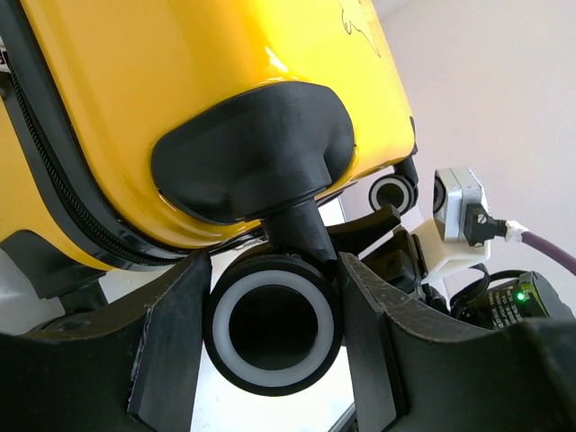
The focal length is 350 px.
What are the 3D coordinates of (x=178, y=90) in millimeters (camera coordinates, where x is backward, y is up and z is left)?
(-141, 52, 45)

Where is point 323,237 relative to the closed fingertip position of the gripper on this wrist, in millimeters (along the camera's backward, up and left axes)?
(-3, 9, -20)

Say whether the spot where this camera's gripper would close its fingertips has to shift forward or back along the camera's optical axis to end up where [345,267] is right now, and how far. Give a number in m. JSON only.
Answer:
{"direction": "back", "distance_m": 0.024}

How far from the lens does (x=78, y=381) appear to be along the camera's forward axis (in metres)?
0.06

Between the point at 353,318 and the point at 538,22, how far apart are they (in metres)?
0.79

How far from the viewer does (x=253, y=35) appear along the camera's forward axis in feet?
0.46

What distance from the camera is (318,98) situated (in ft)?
0.50

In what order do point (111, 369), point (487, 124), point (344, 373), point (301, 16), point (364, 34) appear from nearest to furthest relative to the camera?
point (111, 369)
point (301, 16)
point (364, 34)
point (344, 373)
point (487, 124)

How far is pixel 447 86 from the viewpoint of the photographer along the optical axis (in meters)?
0.73

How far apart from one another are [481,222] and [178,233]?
0.616ft

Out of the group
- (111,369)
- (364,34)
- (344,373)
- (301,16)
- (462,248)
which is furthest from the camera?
(344,373)

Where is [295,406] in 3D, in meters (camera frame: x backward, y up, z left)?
(-0.431, -0.228, -0.006)

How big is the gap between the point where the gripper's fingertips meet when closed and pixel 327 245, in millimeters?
23

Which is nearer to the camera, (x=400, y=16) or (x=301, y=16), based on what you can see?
(x=301, y=16)

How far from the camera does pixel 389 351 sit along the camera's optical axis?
74mm

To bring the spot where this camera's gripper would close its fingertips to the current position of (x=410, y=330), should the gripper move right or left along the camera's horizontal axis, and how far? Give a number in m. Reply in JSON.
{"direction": "right", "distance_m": 0.029}

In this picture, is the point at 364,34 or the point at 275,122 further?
the point at 364,34

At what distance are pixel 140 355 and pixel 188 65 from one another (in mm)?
110

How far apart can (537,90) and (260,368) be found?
2.518ft

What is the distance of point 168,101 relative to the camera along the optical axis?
14.2 centimetres

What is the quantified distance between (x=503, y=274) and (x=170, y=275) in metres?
0.24

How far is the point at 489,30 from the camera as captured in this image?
26.99 inches

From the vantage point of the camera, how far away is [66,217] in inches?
6.51

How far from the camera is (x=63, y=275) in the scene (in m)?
0.22

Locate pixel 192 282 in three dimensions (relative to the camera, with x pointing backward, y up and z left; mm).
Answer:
(-115, -20, 32)

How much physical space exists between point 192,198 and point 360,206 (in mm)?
696

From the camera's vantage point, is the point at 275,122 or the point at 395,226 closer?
the point at 275,122
